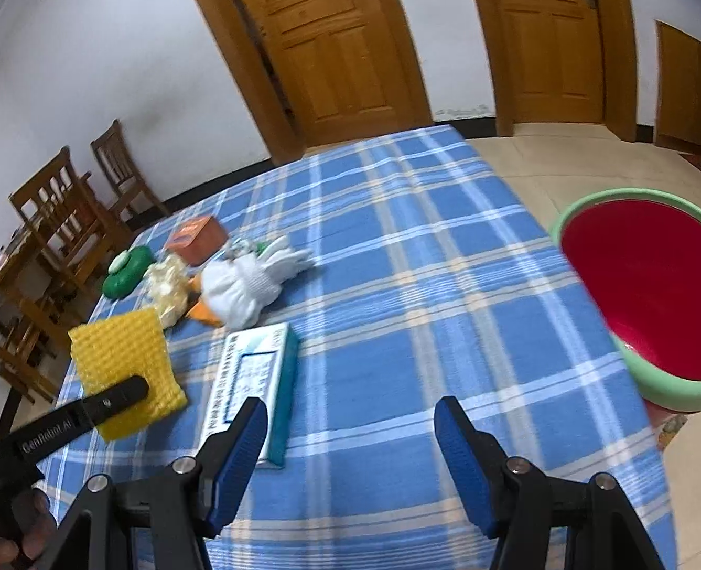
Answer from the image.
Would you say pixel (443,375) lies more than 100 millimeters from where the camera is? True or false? True.
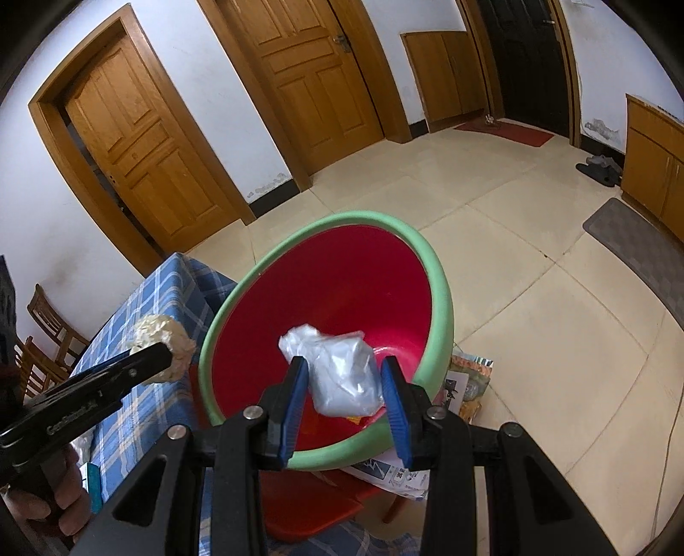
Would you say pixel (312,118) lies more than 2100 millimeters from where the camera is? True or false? False.
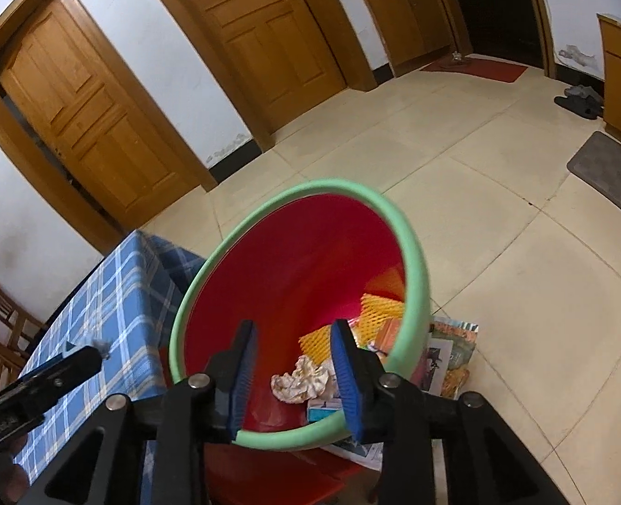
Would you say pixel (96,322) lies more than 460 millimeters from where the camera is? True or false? False.
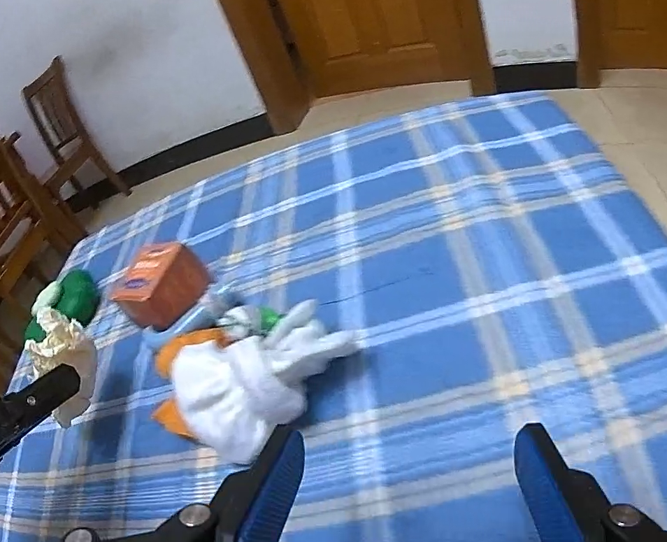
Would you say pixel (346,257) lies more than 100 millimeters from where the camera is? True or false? True.
